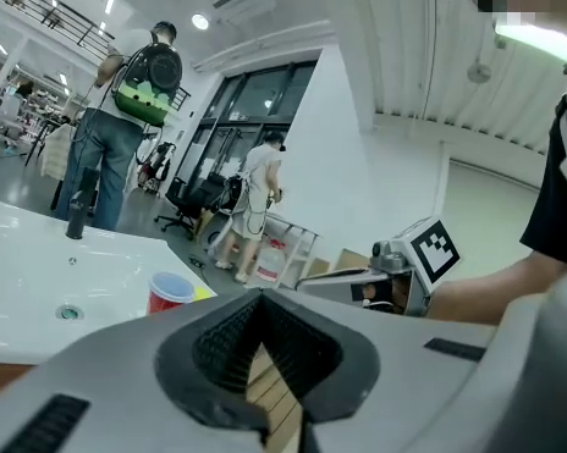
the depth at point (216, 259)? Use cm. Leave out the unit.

209.3

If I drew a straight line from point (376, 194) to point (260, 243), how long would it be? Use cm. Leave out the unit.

161.6

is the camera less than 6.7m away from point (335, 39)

Yep

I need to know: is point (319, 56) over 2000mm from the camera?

Yep

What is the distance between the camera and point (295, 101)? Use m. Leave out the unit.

3.443

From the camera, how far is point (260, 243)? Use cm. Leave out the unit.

197.9

